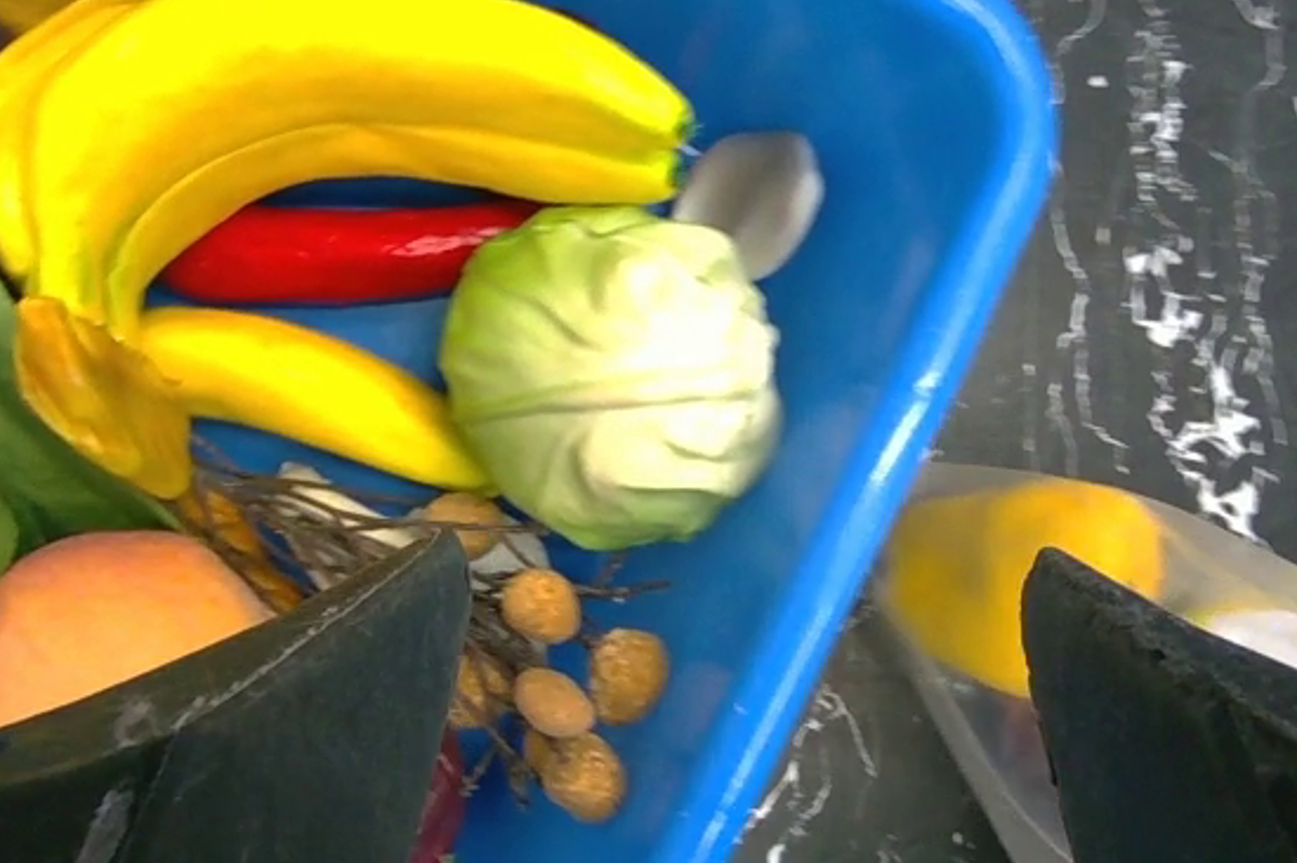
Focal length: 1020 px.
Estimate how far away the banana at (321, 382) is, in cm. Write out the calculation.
Real size ≈ 3.1 cm
Endpoints: (304, 441), (335, 339)
Apparent size = √((335 − 304)² + (441 − 339)²) = 107 px
Distance from the camera = focal length × real size ÷ apparent size = 1020 × 3.1 ÷ 107 = 29.6 cm
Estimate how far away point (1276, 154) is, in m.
0.43
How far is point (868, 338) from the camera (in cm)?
26.6
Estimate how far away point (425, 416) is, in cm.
30.3
